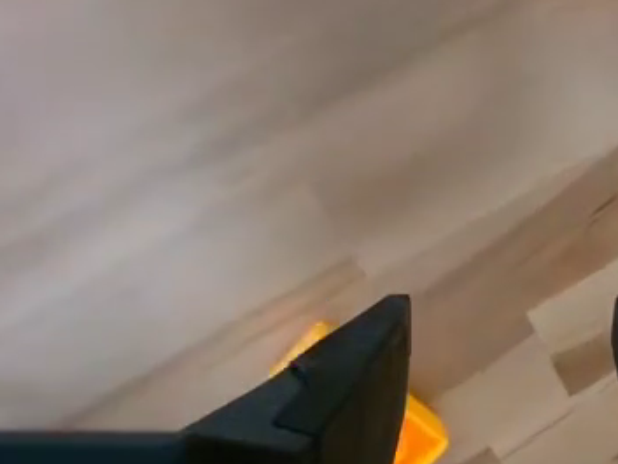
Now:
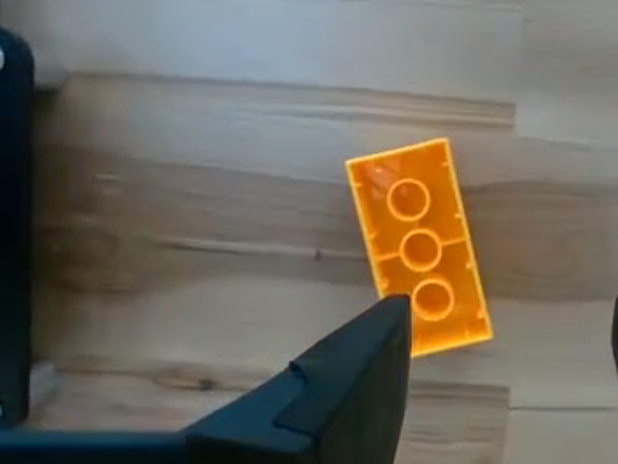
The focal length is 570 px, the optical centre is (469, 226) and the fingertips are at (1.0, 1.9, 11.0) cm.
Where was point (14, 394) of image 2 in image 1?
out of view
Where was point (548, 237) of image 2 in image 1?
[446, 330]
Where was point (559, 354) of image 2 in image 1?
[510, 401]
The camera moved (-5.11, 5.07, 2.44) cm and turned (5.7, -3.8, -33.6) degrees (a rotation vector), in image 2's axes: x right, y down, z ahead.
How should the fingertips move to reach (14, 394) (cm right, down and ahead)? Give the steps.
Same point in image 1: out of view, so can't triangulate
Estimated depth ≈ 17.4 cm
Right of the camera ≈ -14.1 cm
Down from the camera ≈ 5.2 cm
Offset = (right, down, depth) − fingertips = (-14.1, 5.2, 17.4) − (1.0, 1.9, 11.0) = (-15.1, 3.3, 6.4) cm
Between the fingers? no
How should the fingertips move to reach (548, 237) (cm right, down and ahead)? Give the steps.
Same point in image 1: (446, 330)
Lens distortion: small
Without the rotation = (446, 330) rotated by (-5.7, 3.8, 33.6) degrees = (411, 366)
Shift in x = 411 − 548 = -137 px
Pixels from centre = 411 − 469 = -58 px
Depth = (focal length × move right − pixels from centre × move ahead) / shift = (570 × (-5.11) − (-58) × 2.44) / (-137) = (-2912.7 − (-141.52)) / (-137) = -2771.18 / (-137) = 20.2 cm
Right of the camera = (x − centre x) × depth / focal length = (548 − 469) × 20.2 / 570 = 2.8 cm
Down from the camera = (y − centre y) × depth / focal length = (237 − 226) × 20.2 / 570 = 0.4 cm
Offset = (right, down, depth) − fingertips = (2.8, 0.4, 20.2) − (1.0, 1.9, 11.0) = (1.8, -1.5, 9.2) cm
Between the fingers? no
